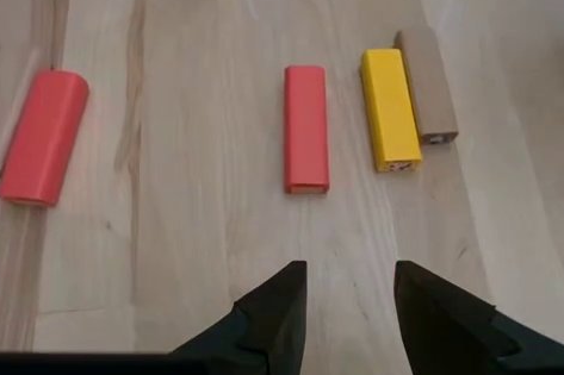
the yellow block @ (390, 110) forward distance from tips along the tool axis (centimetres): 13.3
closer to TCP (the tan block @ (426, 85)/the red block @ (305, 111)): red block
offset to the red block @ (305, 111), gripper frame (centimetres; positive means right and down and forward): [-1.8, -3.0, 12.9]
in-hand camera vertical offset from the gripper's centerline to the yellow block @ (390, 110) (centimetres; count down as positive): -3.0
